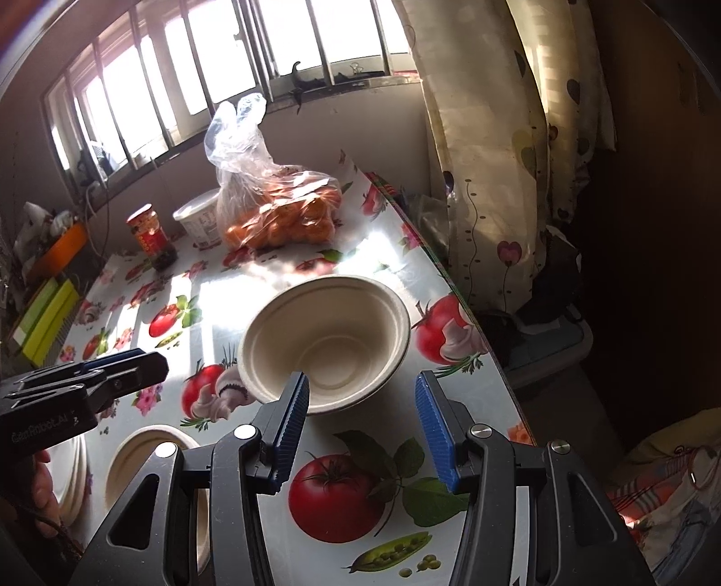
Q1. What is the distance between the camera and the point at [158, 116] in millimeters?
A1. 426 mm

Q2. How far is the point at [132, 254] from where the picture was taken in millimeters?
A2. 595 mm

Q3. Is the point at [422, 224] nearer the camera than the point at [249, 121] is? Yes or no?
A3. no

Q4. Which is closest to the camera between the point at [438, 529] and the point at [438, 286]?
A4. the point at [438, 529]

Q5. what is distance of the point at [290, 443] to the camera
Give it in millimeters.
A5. 83 mm

